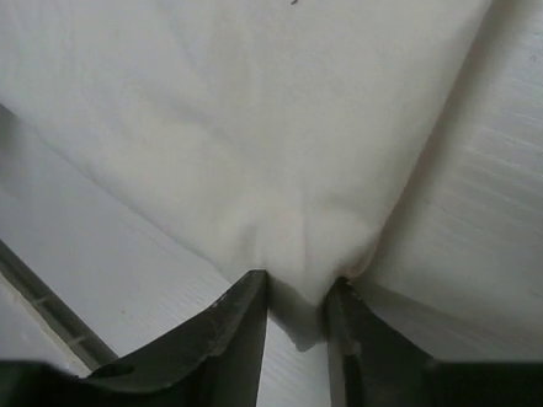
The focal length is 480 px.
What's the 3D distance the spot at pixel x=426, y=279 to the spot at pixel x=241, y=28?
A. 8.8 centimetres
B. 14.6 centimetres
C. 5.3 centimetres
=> A
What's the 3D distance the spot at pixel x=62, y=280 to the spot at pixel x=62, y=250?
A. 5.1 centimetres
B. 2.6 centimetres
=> B
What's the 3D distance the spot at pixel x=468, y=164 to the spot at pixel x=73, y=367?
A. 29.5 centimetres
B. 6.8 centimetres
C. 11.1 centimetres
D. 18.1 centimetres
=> A
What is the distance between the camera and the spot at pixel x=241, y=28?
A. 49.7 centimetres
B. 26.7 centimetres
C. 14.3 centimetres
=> C
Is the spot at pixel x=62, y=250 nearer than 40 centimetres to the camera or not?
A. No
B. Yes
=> B
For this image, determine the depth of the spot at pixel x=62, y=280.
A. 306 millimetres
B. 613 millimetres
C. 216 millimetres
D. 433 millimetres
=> A
